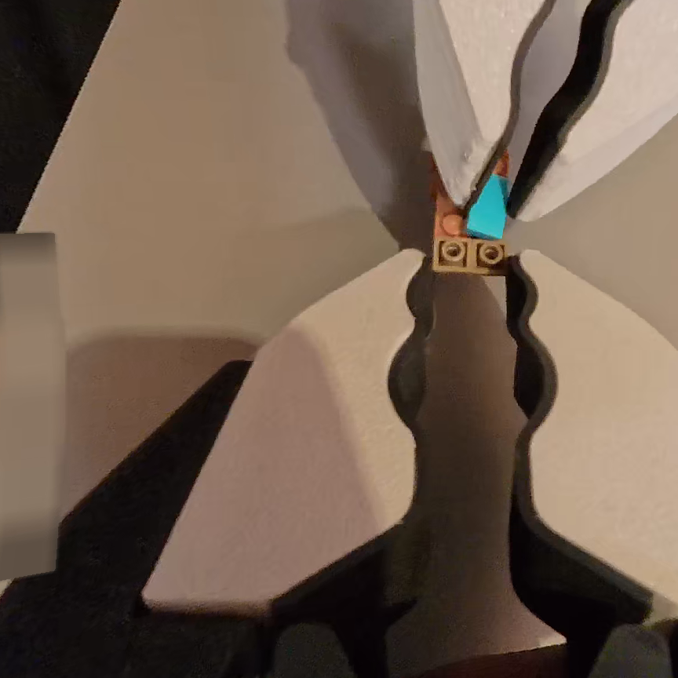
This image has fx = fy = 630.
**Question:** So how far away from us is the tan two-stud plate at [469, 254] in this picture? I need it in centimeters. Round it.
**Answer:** ~13 centimeters

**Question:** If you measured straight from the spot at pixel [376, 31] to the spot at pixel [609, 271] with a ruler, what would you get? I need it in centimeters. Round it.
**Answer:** ~10 centimeters

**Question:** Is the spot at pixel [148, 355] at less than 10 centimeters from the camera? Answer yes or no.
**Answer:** no

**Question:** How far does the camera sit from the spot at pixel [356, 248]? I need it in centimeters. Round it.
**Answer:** ~16 centimeters

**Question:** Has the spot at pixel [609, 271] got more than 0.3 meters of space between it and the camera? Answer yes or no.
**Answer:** no

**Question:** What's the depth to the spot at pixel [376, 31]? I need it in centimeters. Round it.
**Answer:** ~19 centimeters

